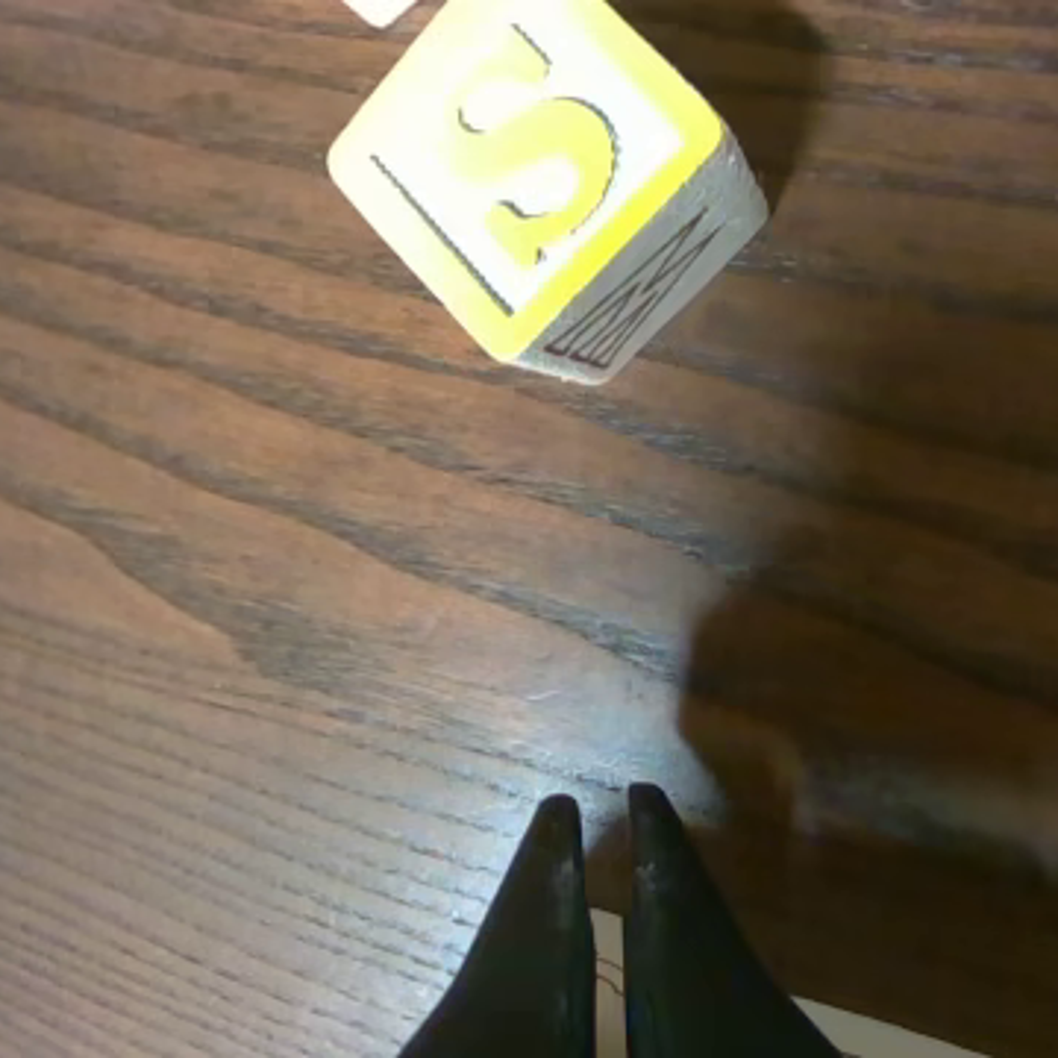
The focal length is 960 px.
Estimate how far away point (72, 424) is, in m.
0.146
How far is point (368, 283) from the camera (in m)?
0.129
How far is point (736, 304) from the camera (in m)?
0.114
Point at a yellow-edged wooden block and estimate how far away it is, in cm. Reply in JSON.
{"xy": [536, 157], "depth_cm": 8.9}
